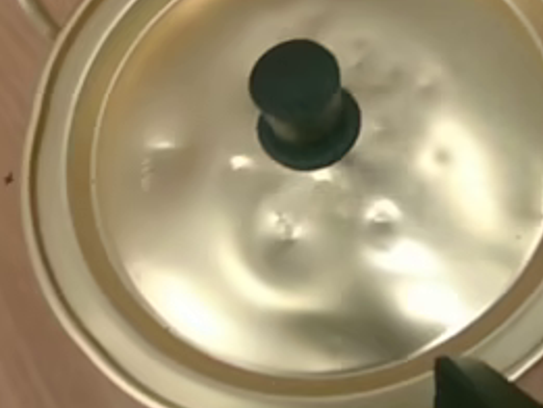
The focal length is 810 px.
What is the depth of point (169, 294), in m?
0.216
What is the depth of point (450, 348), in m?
0.195
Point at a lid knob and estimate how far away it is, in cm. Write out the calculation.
Location: (308, 121)
Edges: (274, 48), (327, 165)
Size in pixels = √((327 - 274)² + (165 - 48)²) = 128 px
Actual size ≈ 3.4 cm
Distance = focal length × actual size / size in pixels = 810 × 3.4 / 128 = 21.5 cm
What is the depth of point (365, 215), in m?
0.207
